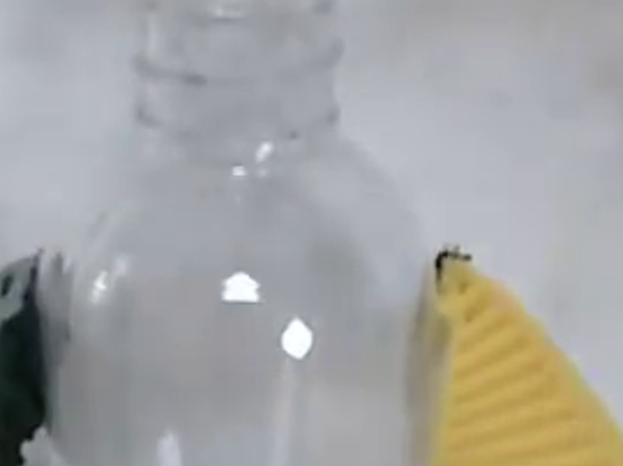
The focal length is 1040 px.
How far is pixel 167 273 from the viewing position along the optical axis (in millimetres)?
124

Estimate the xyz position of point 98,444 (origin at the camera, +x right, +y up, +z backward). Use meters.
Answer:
(-0.026, -0.025, -0.126)

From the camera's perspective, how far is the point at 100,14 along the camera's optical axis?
0.431ft

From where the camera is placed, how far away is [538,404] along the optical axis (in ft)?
0.350

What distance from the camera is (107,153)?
139 mm

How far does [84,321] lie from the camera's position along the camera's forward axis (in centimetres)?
12.4

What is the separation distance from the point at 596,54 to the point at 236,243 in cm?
5.1

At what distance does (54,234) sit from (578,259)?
7.1 centimetres

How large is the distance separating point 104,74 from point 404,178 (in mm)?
42

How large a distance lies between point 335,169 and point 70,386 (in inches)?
1.66

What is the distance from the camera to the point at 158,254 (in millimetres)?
125

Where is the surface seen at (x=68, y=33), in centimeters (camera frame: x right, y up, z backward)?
(-3.2, 2.6, -13.2)

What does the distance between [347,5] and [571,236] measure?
0.140ft

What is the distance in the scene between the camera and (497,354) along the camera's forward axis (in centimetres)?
11.3

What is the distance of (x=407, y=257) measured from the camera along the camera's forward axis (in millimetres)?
135

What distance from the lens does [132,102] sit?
135 millimetres

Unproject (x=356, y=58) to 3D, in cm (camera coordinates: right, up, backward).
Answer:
(0.6, 2.2, -13.3)

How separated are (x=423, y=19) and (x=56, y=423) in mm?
67
